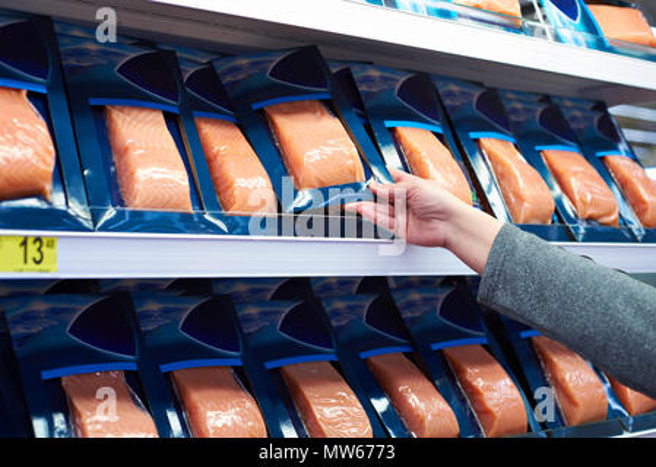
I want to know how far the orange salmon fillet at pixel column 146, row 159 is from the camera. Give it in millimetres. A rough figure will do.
approximately 998 mm

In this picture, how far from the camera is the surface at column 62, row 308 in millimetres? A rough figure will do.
approximately 1018 mm

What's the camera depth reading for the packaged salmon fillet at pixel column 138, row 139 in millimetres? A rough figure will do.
approximately 1017 mm

